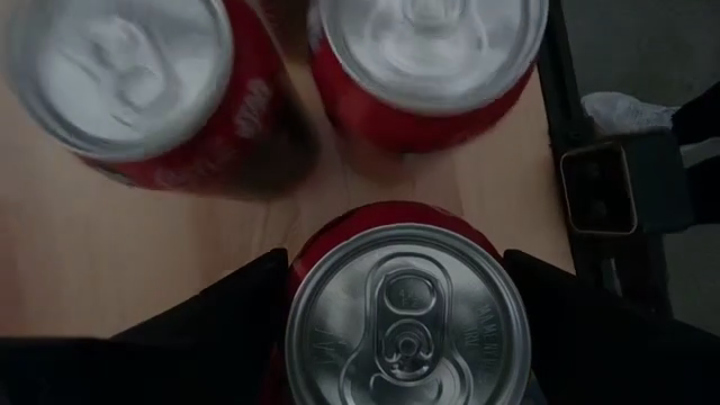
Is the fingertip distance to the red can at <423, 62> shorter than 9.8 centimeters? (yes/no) yes
